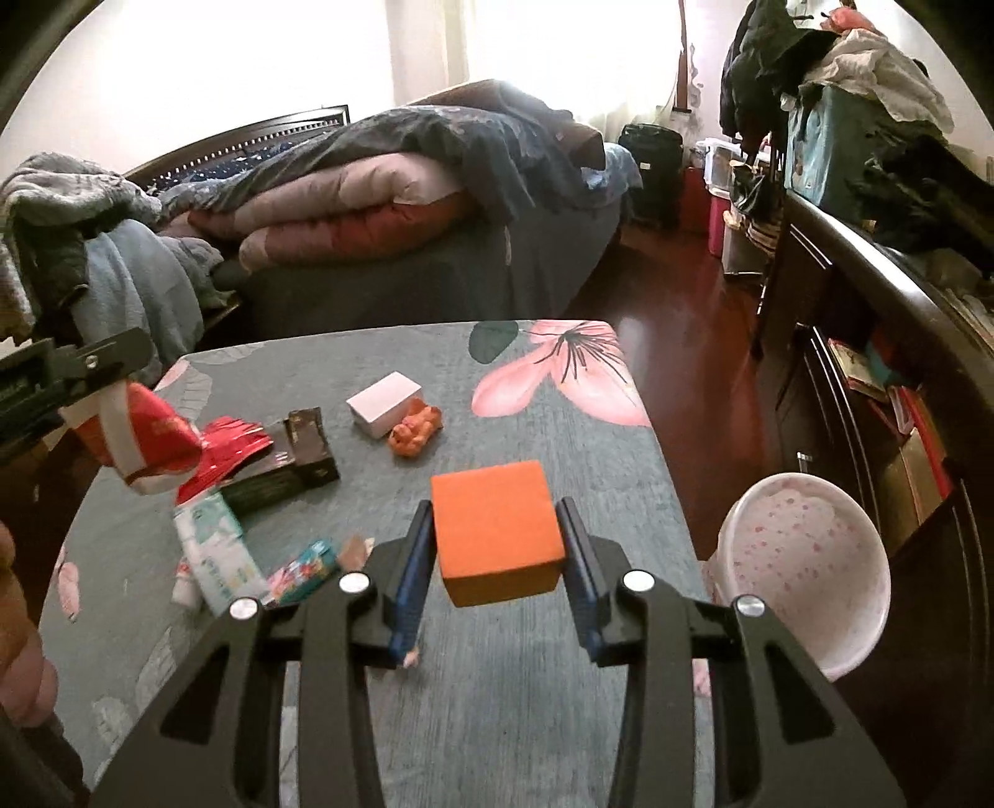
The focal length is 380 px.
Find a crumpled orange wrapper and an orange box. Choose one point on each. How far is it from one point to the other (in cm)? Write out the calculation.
Crumpled orange wrapper: at (415, 431), depth ≈ 24.9 cm
Orange box: at (497, 534), depth ≈ 9.8 cm
Gap across the image ≈ 5.8 cm
Depth gap = 24.9 − 9.8 = 15.1 cm
Straight-line distance = √(gap across the image² + depth gap²) = √(5.8² + 15.1²) = 16.2 cm
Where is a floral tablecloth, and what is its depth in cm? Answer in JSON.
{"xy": [528, 684], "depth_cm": 14.5}
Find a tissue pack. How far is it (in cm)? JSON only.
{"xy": [214, 549], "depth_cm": 16.8}
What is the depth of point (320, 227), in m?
0.55
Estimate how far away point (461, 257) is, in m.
0.53
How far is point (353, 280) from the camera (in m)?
0.58
